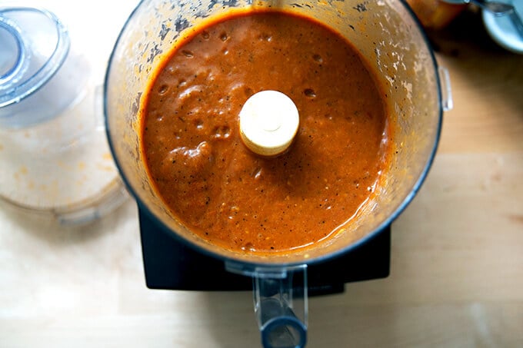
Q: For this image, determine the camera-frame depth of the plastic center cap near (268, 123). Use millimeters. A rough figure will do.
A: 560 mm
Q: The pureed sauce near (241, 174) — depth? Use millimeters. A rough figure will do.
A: 575 mm
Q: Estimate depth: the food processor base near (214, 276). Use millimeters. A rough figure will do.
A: 599 mm
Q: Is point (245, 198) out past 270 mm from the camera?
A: yep
